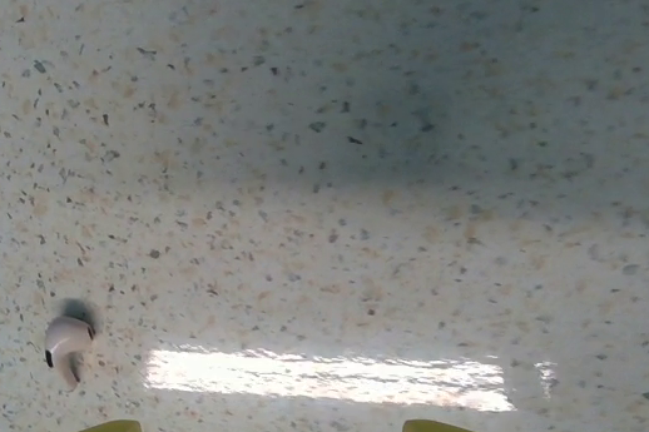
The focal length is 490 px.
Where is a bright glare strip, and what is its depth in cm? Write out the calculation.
Position in the image: (325, 377)
Edge pixels: (145, 363), (504, 387)
Span in the image = √((504 − 145)² + (387 − 363)²) = 360 px
True span ≈ 12.5 cm
Distance = focal length × true span ÷ span in the image = 490 × 12.5 ÷ 360 = 17.0 cm
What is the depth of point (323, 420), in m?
0.173
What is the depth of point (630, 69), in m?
0.126
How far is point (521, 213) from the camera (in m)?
0.141
